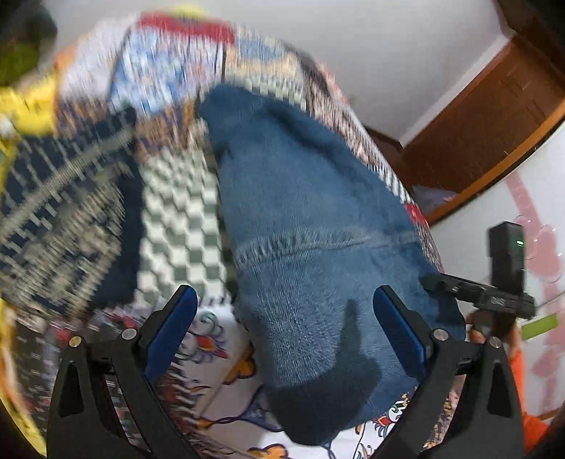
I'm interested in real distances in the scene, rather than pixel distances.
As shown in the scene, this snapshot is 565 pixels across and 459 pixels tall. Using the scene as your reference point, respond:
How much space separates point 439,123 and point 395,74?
67.4cm

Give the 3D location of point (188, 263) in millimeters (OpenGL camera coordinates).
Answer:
(-80, -29, -176)

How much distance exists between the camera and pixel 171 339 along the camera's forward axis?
0.077m

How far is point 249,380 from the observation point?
14.8 cm

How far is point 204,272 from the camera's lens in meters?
0.180

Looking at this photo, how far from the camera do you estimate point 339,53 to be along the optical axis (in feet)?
3.417

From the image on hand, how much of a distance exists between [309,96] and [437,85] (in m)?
1.836

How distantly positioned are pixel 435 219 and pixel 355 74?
43.60 inches

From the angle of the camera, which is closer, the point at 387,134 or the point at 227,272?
the point at 227,272

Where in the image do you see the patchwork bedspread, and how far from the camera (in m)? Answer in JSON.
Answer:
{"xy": [175, 217], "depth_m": 0.185}

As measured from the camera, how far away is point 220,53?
339 mm

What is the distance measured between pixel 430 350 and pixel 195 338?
16.4 cm

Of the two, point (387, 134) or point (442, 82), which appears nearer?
point (442, 82)

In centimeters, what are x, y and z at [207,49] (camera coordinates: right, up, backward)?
(-15.5, 36.4, -32.1)

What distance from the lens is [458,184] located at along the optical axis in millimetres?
1367

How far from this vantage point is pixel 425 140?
1641 mm

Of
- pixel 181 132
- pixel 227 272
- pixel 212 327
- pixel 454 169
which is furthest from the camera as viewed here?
pixel 454 169

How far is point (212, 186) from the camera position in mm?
211
